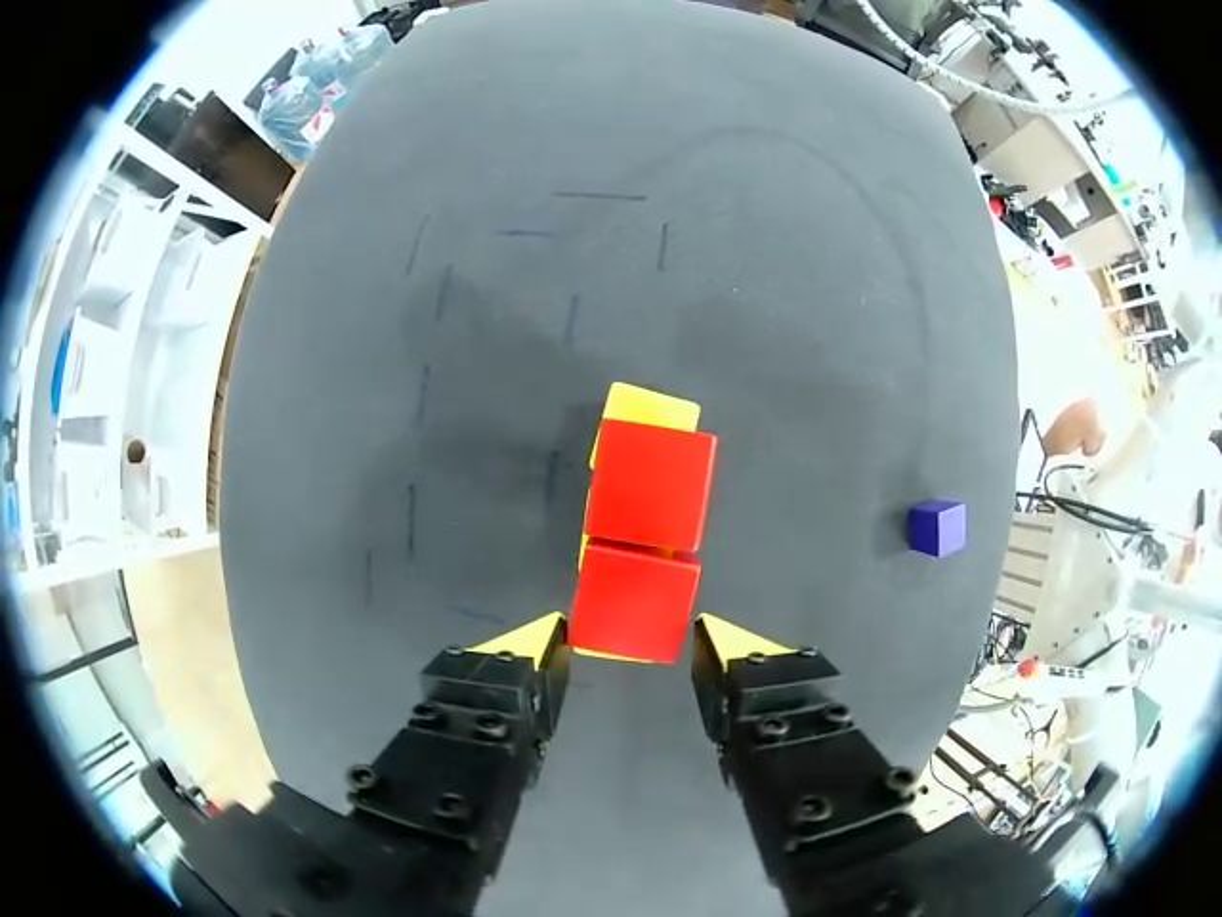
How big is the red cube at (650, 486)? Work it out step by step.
Actual size ~ 3.0 cm
Edge pixels: (641, 545), (660, 426)
Apparent size = sqrt((660 - 641)**2 + (545 - 426)**2) = 121 px
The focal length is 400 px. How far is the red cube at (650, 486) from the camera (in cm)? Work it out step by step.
Depth = focal length * actual size / apparent size = 400 * 3.0 / 121 = 9.9 cm
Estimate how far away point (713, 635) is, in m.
0.091
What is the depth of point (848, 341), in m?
0.222
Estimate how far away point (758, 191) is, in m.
0.220
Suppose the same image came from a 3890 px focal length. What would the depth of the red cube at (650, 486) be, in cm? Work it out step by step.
Depth = focal length * actual size / apparent size = 3890 * 3.0 / 121 = 96.4 cm
